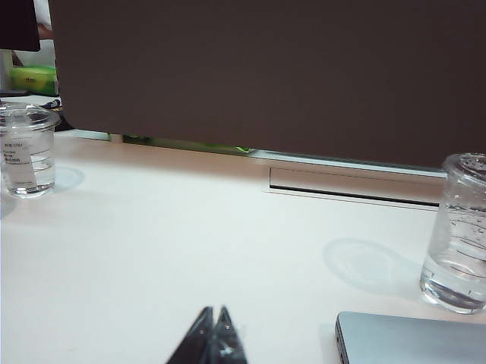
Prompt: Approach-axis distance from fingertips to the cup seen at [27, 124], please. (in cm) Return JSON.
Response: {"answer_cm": 35.0}

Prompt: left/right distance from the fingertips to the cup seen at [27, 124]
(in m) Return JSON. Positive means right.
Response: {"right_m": -0.273}

